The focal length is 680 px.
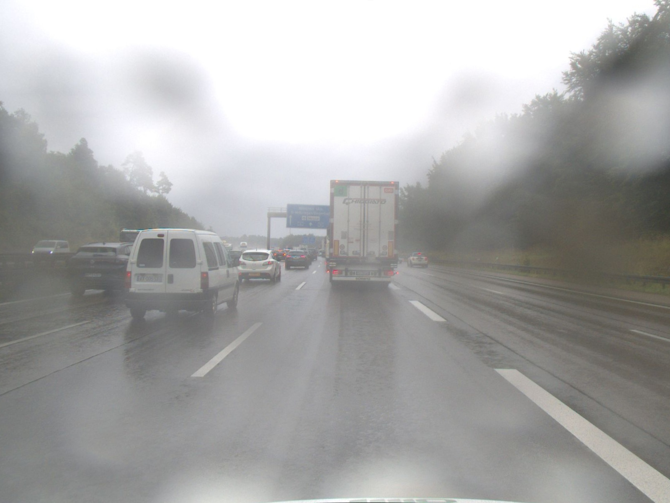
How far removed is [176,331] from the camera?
14.0 metres

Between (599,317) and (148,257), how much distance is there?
411 inches

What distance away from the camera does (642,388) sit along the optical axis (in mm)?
7711

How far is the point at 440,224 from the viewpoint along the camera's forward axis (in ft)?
82.2

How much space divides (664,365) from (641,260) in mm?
30082

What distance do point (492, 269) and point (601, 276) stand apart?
24.1 meters

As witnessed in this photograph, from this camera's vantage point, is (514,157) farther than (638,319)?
Yes

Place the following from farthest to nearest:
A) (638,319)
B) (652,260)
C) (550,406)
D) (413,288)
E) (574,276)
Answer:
(574,276) > (652,260) > (413,288) > (638,319) > (550,406)

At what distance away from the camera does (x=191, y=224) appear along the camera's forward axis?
45.8 feet

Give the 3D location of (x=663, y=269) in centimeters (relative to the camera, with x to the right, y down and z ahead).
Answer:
(1656, 87, 3335)

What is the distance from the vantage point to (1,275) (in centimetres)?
2032

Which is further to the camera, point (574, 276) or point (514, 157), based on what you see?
point (514, 157)

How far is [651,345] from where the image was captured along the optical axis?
11.3m

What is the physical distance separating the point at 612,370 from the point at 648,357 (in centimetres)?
177

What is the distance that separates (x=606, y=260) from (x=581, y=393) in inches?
1441

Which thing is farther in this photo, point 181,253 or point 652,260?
point 652,260

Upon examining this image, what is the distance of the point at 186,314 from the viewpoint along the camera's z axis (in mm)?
13878

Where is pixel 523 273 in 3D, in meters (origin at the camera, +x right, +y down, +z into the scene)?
(14.60, 1.63, 51.70)

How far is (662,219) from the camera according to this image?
148 feet

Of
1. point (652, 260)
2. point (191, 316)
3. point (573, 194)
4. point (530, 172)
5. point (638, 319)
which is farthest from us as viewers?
point (530, 172)

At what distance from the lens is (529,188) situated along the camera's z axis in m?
77.9

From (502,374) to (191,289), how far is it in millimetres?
7497

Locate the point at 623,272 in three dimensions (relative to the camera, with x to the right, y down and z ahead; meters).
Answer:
(15.99, 1.11, 36.73)
